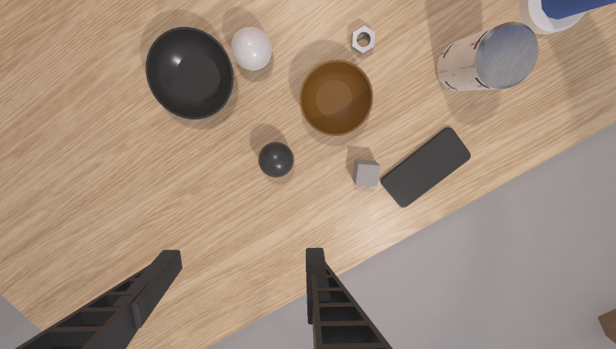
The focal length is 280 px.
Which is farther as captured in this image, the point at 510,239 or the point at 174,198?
the point at 510,239

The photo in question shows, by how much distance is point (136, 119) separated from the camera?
450 millimetres

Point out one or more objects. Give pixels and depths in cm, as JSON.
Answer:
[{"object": "nut", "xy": [369, 36], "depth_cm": 40.7}, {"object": "bowl", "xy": [336, 97], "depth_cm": 43.8}, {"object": "phone", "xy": [426, 167], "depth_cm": 46.5}, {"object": "ball", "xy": [276, 159], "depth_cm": 41.1}, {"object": "can", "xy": [489, 59], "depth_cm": 32.5}, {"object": "block", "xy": [365, 172], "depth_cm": 43.9}]

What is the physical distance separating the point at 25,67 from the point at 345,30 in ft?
1.625

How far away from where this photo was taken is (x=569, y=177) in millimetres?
1453

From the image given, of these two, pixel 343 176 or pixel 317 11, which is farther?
pixel 343 176

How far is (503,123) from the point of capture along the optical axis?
45.4 centimetres

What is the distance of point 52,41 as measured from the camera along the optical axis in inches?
16.47

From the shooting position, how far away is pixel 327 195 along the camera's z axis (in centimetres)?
48.6

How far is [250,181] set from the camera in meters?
0.479

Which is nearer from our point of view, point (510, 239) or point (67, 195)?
point (67, 195)

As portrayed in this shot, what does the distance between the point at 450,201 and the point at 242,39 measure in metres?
0.427

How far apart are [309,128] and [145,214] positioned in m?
0.330

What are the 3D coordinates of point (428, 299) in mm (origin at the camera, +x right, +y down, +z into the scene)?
(718, 744, 1653)

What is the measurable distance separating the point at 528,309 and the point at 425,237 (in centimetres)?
83.6

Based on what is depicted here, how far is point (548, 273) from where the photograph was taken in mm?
1609

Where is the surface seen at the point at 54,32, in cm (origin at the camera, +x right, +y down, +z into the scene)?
(-38.0, -21.3, 41.5)

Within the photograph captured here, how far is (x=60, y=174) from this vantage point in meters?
0.474
